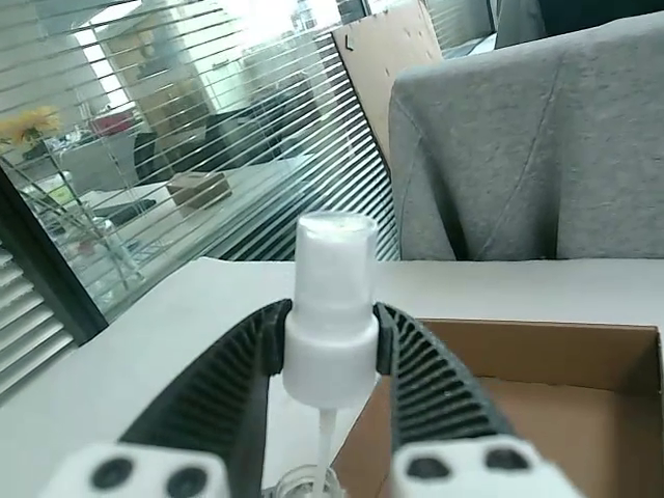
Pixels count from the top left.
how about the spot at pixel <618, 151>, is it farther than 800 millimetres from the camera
No
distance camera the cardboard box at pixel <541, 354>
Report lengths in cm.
36.8 centimetres
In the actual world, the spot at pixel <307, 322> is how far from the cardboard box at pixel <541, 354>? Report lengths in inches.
12.0 inches
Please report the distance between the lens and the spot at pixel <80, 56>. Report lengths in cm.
80.3 centimetres
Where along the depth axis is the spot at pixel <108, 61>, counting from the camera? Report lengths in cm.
83.9 centimetres
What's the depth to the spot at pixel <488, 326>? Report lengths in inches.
15.1 inches
